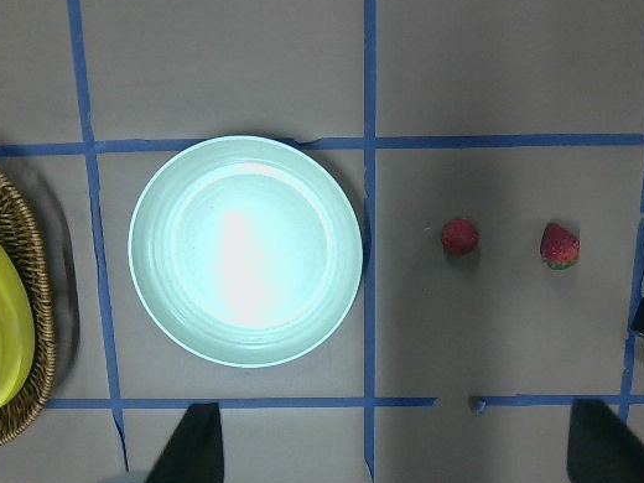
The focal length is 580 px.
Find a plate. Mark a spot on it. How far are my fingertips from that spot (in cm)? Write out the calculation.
Where the fingertips would meet: pixel (394, 417), depth ≈ 15.9 cm
Plate: pixel (245, 240), depth ≈ 49.9 cm
Ahead = object depth - fingertip depth = 49.9 - 15.9 = 34.0 cm
Right of the fingertips ≈ -10.4 cm
Down from the fingertips ≈ -6.9 cm
Distance = √(ahead² + right² + down²) = √(34.0² + (-10.4)² + (-6.9)²) = 36.2 cm
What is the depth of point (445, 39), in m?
0.466
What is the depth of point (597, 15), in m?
0.462
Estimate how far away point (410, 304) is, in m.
0.517
